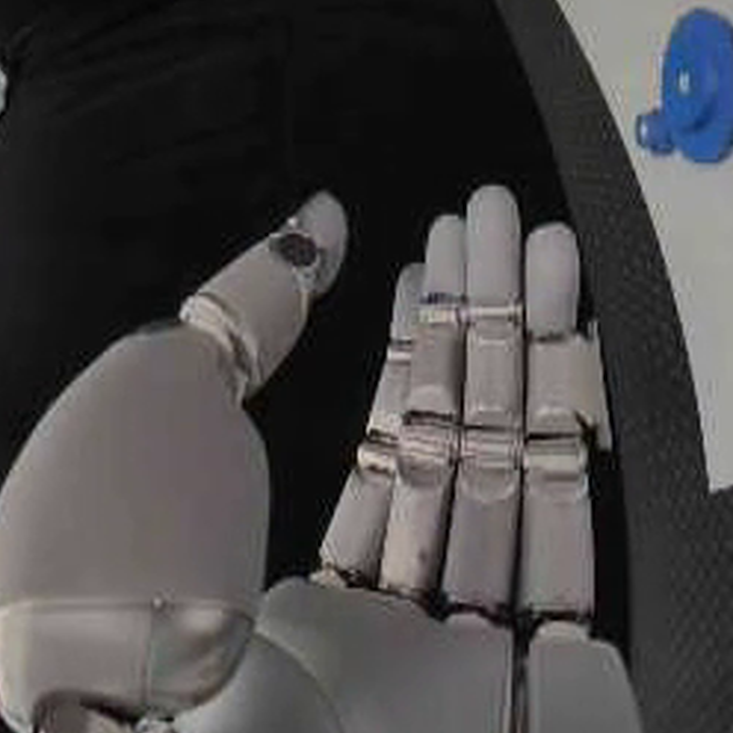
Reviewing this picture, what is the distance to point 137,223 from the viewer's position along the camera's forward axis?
30.49 inches

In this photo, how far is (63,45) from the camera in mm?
1081

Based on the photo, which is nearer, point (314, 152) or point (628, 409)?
point (628, 409)

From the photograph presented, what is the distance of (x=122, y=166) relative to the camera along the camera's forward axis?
2.750ft

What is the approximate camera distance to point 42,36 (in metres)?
1.016

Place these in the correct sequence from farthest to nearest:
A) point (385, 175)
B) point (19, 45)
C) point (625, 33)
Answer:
point (19, 45), point (385, 175), point (625, 33)

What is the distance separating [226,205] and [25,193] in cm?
75.3

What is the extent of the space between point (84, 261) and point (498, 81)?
0.967 m

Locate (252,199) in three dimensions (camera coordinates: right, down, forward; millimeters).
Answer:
(-218, -263, 748)

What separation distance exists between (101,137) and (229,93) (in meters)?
0.398

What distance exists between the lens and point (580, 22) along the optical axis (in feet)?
0.820

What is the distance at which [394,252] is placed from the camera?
0.676 m

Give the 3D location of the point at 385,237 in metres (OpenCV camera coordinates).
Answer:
(0.035, -0.177, 0.692)

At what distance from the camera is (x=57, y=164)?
2.938 ft

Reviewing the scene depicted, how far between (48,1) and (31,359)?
1.112m

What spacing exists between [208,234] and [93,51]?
39.42 inches

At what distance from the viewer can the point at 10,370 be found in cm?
70.6

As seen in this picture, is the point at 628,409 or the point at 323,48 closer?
the point at 628,409

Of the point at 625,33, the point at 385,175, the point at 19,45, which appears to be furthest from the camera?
the point at 19,45

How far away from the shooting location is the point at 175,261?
0.723 meters

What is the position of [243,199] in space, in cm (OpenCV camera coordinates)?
(-23.7, -26.6, 75.2)

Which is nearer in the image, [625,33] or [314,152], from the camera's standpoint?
[625,33]

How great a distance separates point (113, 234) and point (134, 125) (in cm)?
29.9
